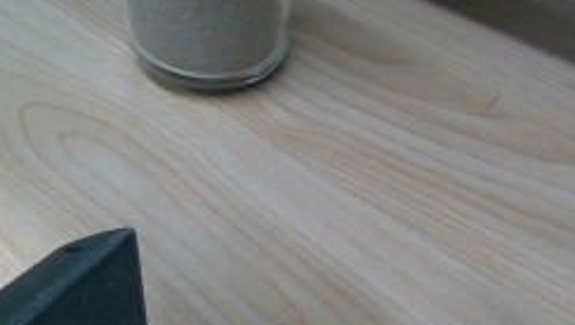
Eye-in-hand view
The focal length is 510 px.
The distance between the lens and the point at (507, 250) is 18.4 centimeters.
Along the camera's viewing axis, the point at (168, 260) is 17.5 centimeters out.
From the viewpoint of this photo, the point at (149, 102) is 23.4 centimeters away.
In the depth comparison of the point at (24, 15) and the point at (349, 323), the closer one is the point at (349, 323).
